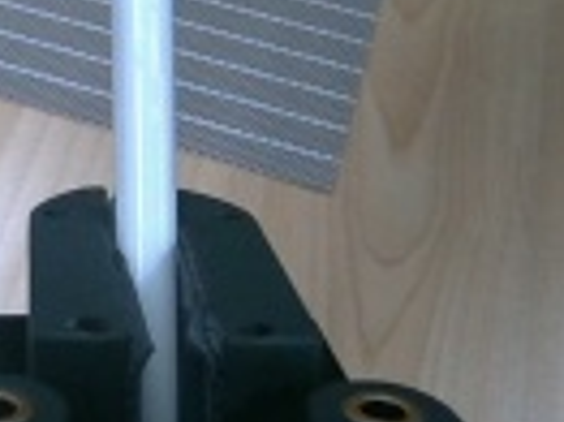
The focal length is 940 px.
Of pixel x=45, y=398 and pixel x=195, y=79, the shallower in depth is pixel x=45, y=398.
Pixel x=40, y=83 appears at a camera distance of 27.7 centimeters.
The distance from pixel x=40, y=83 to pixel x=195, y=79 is 4.7 centimeters.
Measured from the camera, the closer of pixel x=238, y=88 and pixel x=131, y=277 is pixel x=131, y=277.
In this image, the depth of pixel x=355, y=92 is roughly 30.1 centimeters.
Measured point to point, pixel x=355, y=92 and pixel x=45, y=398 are 23.4 centimeters apart.
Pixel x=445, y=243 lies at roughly 27.4 centimeters from the camera.
